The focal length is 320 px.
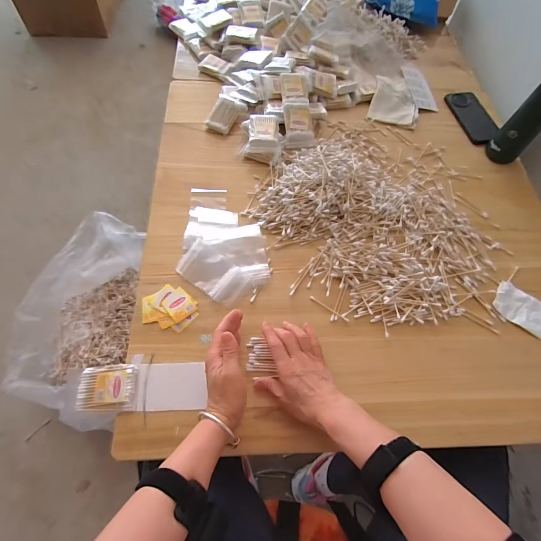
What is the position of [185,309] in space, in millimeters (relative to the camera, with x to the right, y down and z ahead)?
(-131, 60, 495)

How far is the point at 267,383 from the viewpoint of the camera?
17.34 inches

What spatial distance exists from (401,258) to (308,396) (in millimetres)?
281

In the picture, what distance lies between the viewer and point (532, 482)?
0.691 meters

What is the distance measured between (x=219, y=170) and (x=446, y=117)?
51.0 centimetres

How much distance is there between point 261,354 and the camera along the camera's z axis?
1.550 ft

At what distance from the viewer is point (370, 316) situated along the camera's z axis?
0.500m

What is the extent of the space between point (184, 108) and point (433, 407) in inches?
28.76

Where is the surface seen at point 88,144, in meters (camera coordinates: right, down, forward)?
(-0.760, -0.526, 1.338)

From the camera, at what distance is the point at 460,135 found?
2.223ft

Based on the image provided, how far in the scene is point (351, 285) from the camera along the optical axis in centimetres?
52.1

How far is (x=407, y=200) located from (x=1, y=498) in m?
1.240

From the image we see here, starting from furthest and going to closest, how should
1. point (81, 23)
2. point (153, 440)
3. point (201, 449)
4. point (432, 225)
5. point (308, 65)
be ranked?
point (81, 23)
point (308, 65)
point (432, 225)
point (153, 440)
point (201, 449)

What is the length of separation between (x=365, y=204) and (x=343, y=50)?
44.6cm

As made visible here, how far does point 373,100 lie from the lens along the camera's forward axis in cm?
71.0

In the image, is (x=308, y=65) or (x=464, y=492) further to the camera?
(x=308, y=65)

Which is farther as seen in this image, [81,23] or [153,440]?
[81,23]

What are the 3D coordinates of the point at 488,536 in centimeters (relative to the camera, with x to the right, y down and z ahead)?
(17.1, 20.9, 25.2)

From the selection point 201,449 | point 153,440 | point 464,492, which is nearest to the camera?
point 464,492

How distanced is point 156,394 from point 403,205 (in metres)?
0.513

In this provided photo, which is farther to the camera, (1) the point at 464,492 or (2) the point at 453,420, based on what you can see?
(2) the point at 453,420

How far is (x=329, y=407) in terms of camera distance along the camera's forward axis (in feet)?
1.242

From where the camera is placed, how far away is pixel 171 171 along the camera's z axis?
627 mm
